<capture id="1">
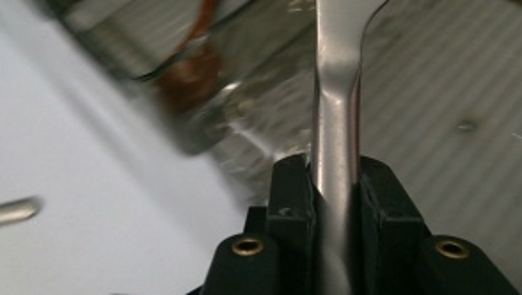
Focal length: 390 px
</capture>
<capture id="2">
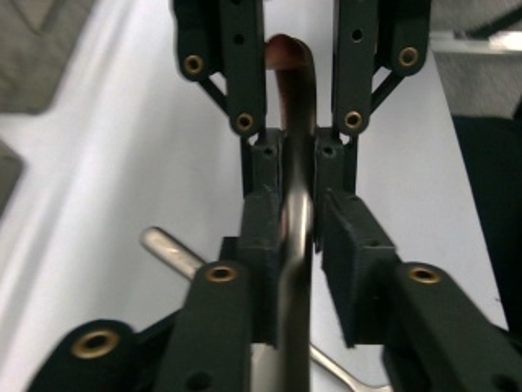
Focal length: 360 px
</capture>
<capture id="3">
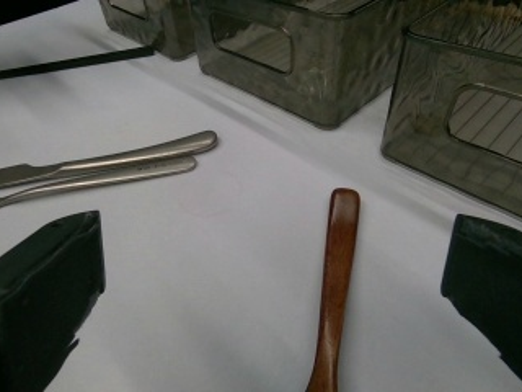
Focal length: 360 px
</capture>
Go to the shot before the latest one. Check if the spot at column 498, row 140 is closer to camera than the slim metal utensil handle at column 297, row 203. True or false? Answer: False.
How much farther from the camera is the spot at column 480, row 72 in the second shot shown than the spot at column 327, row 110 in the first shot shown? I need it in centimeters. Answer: 96.7 centimeters.
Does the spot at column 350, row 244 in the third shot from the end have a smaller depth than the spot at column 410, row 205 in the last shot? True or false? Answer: True.
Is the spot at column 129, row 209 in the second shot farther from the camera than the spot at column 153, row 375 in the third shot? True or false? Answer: True.
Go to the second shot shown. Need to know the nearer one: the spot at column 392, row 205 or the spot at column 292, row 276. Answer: The spot at column 292, row 276.
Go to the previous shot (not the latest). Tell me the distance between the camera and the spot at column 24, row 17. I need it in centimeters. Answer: 21.4 centimeters.
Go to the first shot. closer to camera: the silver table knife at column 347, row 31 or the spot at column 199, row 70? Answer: The silver table knife at column 347, row 31.
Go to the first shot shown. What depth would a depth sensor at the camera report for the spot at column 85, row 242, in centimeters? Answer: 22.4 centimeters.
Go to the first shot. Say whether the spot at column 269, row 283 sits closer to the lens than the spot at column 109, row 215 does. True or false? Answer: True.
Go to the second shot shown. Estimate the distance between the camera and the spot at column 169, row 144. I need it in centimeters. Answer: 21.8 centimeters.
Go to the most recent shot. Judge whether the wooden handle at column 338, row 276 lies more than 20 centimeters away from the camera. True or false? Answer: False.
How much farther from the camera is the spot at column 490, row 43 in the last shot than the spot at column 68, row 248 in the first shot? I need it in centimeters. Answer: 7.4 centimeters.
